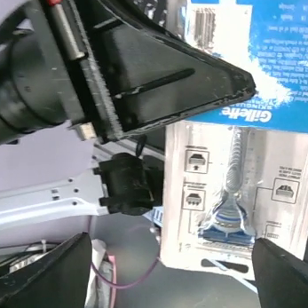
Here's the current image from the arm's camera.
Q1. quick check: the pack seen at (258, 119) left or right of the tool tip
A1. Right.

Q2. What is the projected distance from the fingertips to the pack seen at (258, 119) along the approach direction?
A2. 0.083 m.

